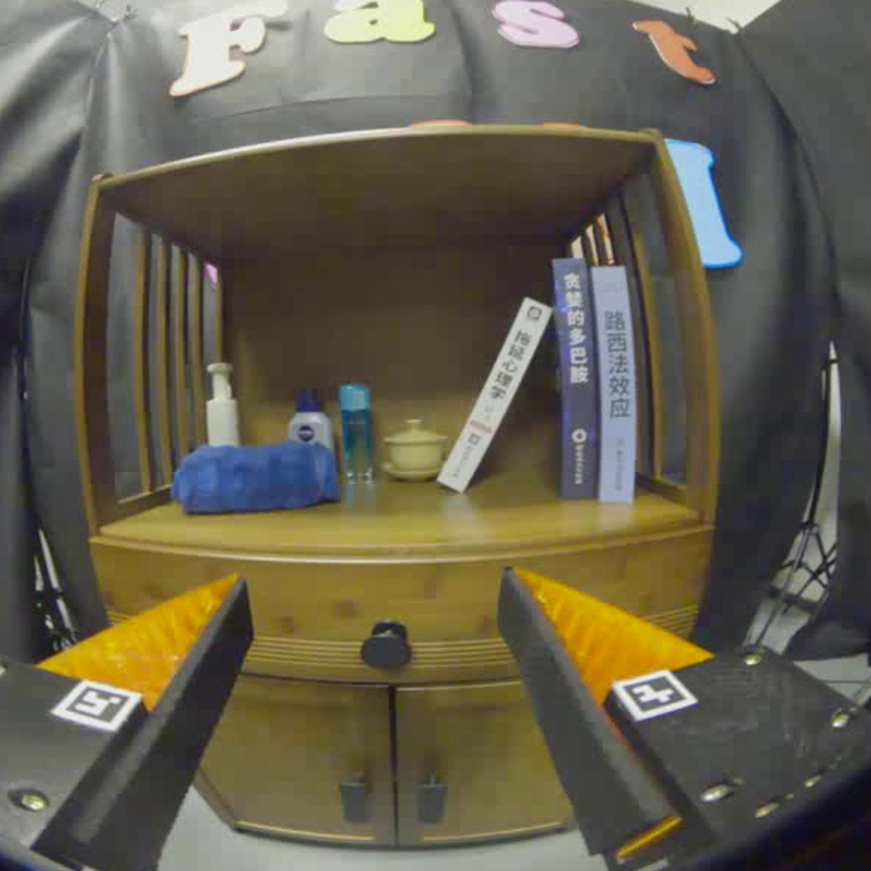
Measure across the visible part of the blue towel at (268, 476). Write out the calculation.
Actual span ≈ 16.6 cm
Edge pixels: (172, 482), (336, 472)
Span in the image = √((336 − 172)² + (482 − 472)²) = 164 px
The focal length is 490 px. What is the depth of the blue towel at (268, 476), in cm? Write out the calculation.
Depth = focal length × actual span / span in the image = 490 × 16.6 / 164 = 49.6 cm
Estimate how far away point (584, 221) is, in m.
0.57
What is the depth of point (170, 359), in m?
0.58
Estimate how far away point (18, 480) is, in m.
0.64
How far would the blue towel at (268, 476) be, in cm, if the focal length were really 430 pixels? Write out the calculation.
Depth = focal length × actual span / span in the image = 430 × 16.6 / 164 = 43.5 cm
